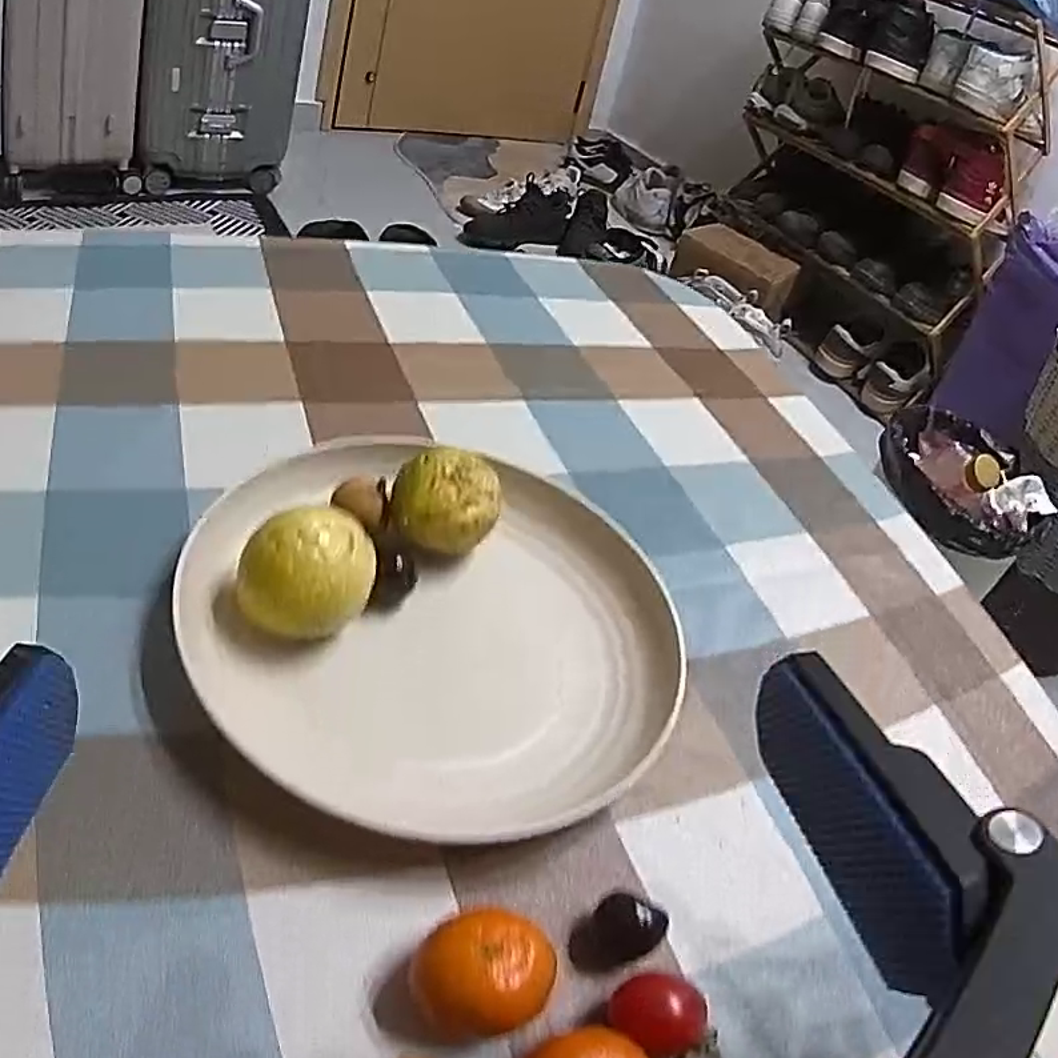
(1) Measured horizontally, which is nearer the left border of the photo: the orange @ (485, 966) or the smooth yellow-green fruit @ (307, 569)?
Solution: The smooth yellow-green fruit.
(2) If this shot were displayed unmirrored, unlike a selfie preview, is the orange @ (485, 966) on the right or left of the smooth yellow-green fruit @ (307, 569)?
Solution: Right.
